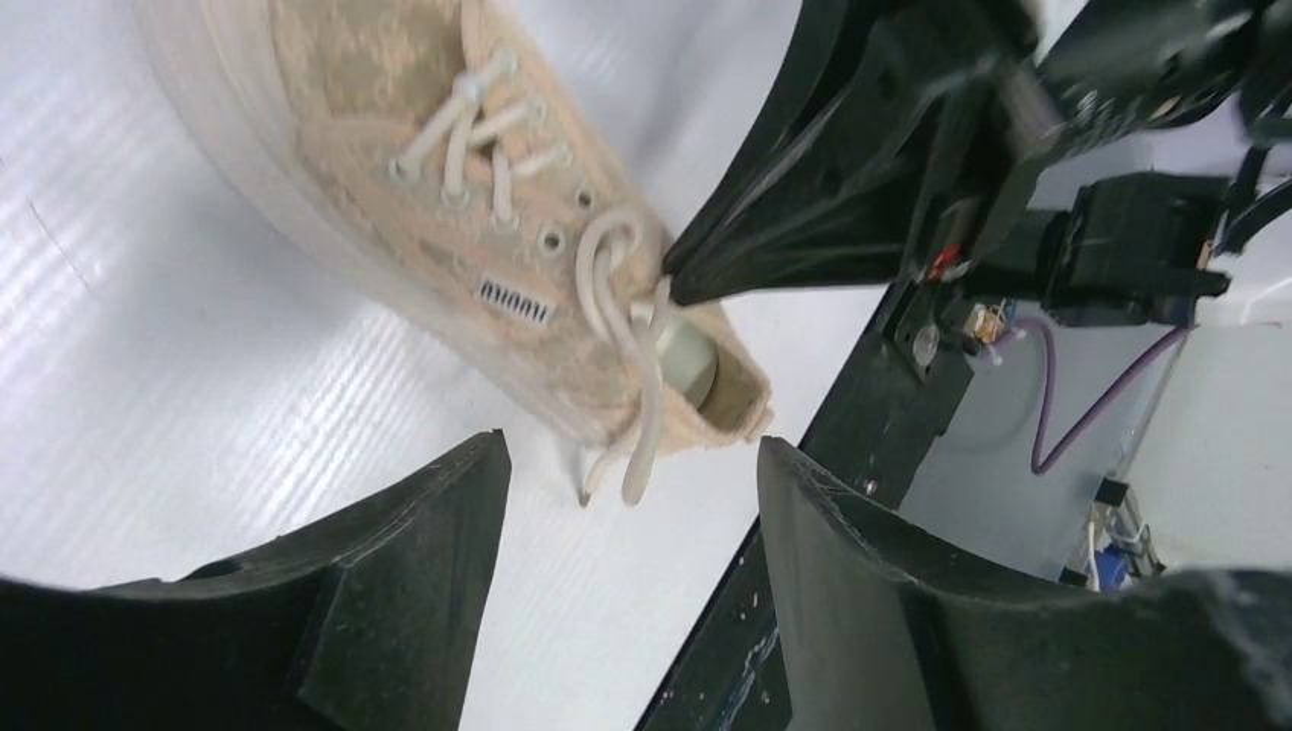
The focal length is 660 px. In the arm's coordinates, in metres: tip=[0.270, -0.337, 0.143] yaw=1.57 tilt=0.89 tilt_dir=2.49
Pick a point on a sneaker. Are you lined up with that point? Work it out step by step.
Sneaker: at (378, 113)
Where the gripper would land if it went straight down: (435, 352)
Gap right in the picture ≈ -0.024 m
Gap up in the picture ≈ 0.081 m
Picture right, in the arm's axes = (cos(yaw), sin(yaw)) = (cos(1.57), sin(1.57)) = (0.001, 1.000)
Picture up, in the arm's axes = (-sin(yaw), cos(yaw)) = (-1.000, 0.001)
Move = gap right × picture right + gap up × picture up = -0.024 × (0.001, 1.000) + 0.081 × (-1.000, 0.001) = (-0.081, -0.024) m
New position = tip + move = (0.270, -0.337) + (-0.081, -0.024) = (0.189, -0.361) m
Length of the move = √((-0.081)² + (-0.024)²) = 0.084 m
Lined up (within 0.02 m)? 0.084 ≥ 0.02, so no
